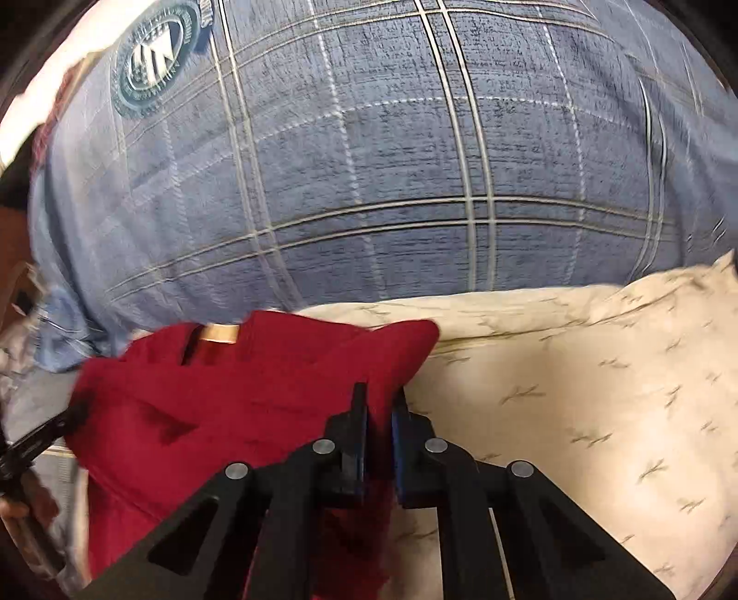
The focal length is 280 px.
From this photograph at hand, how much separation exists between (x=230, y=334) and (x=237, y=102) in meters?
0.20

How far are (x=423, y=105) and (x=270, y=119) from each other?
0.10m

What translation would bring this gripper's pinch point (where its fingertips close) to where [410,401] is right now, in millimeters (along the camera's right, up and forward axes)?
(21, -16, 39)

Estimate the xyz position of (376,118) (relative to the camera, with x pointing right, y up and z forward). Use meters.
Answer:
(0.001, 0.121, 0.143)

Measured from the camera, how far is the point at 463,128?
0.14 m

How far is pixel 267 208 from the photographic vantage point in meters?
0.18

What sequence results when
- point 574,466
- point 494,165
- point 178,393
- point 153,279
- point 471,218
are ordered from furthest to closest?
1. point 153,279
2. point 178,393
3. point 471,218
4. point 494,165
5. point 574,466

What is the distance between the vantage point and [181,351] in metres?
0.24

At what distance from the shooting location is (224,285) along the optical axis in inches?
8.85

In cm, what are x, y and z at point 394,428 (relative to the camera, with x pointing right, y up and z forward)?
(0.6, -3.6, 8.6)

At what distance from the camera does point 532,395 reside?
14.4cm

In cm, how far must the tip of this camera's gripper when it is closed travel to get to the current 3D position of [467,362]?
7.4

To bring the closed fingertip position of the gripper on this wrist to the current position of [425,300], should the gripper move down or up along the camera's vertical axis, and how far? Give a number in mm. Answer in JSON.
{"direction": "up", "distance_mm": 48}

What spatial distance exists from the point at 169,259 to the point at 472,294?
10.71 inches

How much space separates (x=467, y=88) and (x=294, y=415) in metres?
0.22

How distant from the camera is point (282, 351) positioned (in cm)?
19.8

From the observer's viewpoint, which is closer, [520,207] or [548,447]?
[548,447]

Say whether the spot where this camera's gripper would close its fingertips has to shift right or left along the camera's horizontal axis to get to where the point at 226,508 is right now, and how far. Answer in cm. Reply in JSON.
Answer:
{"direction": "left", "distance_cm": 3.6}

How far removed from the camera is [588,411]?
0.12 m

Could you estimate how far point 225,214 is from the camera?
0.622 ft

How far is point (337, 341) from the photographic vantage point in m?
0.19

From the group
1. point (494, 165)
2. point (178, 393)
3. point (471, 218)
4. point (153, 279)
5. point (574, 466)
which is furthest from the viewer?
point (153, 279)

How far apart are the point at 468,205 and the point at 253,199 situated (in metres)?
0.15

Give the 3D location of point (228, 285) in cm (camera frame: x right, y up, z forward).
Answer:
(-12.9, 2.7, 22.4)

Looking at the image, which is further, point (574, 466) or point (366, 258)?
point (366, 258)

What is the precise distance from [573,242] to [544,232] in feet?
0.08

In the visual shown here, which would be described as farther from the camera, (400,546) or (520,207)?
(520,207)
